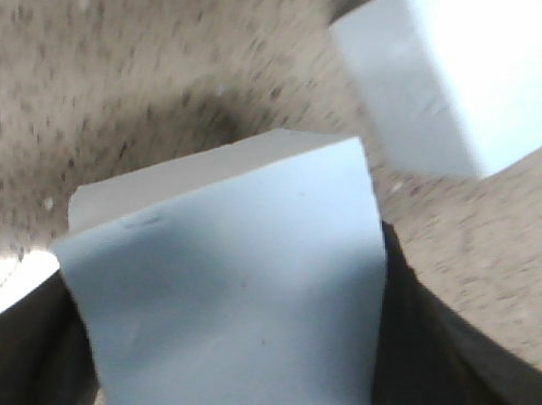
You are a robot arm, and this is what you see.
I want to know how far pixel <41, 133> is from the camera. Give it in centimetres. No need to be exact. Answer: About 18 centimetres
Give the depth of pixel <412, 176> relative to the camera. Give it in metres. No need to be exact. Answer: About 0.21 metres
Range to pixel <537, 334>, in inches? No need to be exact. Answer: About 9 inches
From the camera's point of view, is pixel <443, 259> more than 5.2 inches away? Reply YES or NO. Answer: YES
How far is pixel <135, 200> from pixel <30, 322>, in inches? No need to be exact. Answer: About 1 inch
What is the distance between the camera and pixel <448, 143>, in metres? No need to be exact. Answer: About 0.16 metres
